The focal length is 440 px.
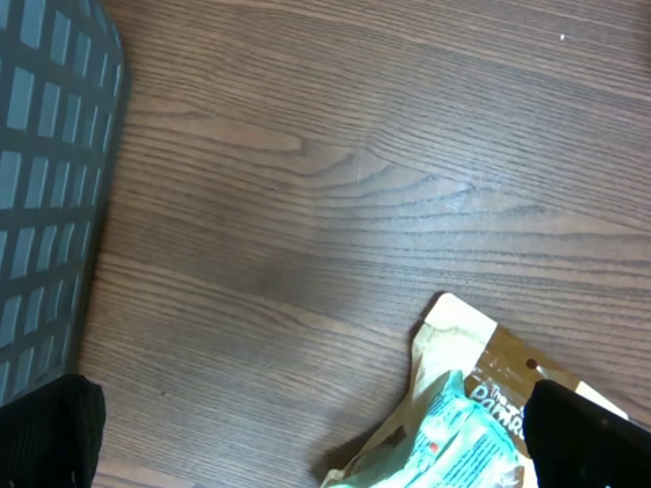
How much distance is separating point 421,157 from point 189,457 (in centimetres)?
29.6

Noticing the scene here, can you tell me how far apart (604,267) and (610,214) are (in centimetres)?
3.9

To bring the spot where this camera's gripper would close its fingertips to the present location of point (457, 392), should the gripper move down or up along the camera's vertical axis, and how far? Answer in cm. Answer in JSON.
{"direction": "down", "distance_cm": 6.5}

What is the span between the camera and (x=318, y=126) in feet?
1.06

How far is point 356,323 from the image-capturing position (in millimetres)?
336

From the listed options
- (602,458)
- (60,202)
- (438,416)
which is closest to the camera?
(602,458)

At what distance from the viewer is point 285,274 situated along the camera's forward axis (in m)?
0.33

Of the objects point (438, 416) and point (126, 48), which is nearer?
point (438, 416)

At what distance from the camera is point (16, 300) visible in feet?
0.74

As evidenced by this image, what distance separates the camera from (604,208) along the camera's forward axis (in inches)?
12.89

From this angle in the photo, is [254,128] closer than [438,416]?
No

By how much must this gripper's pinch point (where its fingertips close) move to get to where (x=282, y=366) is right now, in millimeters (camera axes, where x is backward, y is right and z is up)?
(-244, -29, -61)

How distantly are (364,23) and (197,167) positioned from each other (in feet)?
0.53

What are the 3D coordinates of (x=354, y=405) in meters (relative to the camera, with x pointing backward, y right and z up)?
(-0.341, 0.022, -0.126)

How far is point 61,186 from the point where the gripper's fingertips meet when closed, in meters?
0.23

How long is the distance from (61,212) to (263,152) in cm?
14.0

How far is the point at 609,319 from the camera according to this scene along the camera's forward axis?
334 mm

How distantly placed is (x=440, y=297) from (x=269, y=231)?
137mm

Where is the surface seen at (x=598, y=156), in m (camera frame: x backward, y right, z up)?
(-0.324, 0.198, 0.063)

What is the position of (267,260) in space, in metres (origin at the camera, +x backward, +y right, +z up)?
(-0.332, -0.044, -0.013)

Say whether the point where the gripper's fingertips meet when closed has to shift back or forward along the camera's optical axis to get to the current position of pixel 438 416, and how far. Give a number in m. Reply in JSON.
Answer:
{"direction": "forward", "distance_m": 0.195}

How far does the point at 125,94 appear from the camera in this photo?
316 mm

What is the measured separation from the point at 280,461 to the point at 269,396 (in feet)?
0.18

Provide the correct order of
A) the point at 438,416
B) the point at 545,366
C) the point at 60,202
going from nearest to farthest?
the point at 60,202 < the point at 438,416 < the point at 545,366

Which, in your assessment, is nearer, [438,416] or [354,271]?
[438,416]

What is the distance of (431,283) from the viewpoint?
1.092ft

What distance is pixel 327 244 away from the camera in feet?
1.09
